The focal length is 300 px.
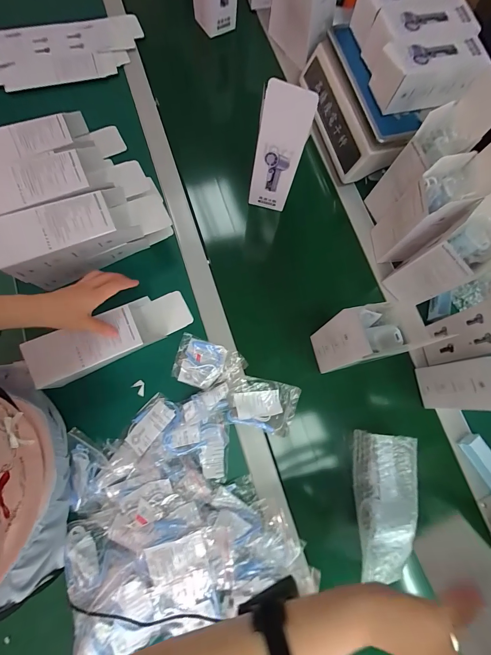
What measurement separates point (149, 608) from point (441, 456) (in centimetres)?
68.8

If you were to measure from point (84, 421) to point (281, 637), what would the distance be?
38.3 centimetres

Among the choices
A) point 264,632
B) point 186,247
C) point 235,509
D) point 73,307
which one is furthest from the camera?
point 186,247

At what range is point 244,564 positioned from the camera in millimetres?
440

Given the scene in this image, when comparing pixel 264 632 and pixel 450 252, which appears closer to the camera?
pixel 264 632

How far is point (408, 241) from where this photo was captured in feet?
1.674

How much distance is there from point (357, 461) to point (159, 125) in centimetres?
80.0

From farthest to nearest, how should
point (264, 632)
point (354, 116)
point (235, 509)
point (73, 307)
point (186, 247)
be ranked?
point (186, 247)
point (354, 116)
point (235, 509)
point (73, 307)
point (264, 632)

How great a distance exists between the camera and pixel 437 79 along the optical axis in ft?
1.609

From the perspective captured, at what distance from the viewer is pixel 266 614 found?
29.2 centimetres

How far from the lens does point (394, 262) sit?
59.2 centimetres

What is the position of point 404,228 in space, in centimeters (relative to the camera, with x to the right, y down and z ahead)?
(26.4, -16.5, 49.9)

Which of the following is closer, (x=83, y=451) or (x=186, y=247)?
(x=83, y=451)

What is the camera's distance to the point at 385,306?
40.7 centimetres

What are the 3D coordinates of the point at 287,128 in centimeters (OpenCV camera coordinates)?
(6.1, -28.5, 42.9)

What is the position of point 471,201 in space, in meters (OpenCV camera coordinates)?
(0.314, -0.176, 0.417)

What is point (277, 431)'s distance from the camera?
49.7 cm

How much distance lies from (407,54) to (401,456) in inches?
24.25

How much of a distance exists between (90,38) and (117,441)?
85.0cm

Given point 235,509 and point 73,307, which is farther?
point 235,509

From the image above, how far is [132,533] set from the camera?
42.2 centimetres

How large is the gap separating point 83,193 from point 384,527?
0.651 m

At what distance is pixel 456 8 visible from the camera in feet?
1.656
